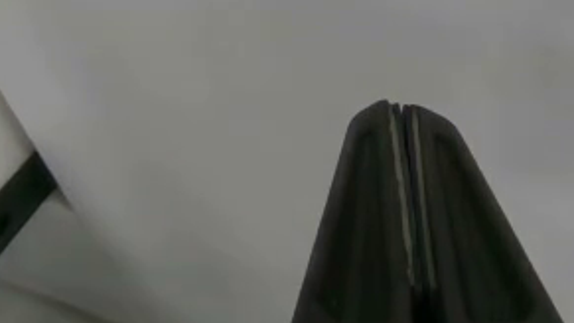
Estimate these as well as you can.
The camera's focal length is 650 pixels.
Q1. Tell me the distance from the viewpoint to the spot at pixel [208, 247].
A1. Looks like 18.9 inches.

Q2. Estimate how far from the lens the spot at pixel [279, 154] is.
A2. Somewhere near 13.8 inches.

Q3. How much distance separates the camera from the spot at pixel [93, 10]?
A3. 12.4 inches from the camera.

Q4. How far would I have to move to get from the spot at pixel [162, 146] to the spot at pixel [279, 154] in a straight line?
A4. About 3.2 inches.

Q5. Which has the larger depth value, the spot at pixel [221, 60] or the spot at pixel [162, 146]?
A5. Looks like the spot at pixel [162, 146].

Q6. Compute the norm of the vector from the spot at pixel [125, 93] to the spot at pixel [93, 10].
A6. approx 2.4 inches

